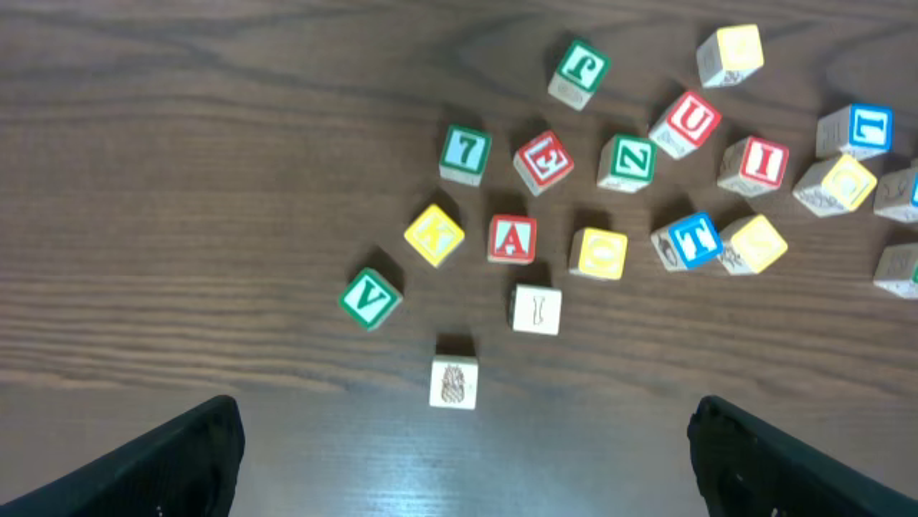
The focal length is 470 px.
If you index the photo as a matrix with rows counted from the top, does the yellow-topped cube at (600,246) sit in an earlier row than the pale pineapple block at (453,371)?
Yes.

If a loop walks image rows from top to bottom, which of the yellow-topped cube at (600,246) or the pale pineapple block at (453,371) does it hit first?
The yellow-topped cube.

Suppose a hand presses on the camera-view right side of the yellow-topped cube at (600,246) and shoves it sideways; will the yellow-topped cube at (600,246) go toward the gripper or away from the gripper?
Toward the gripper.

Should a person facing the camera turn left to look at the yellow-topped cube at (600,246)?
Yes.

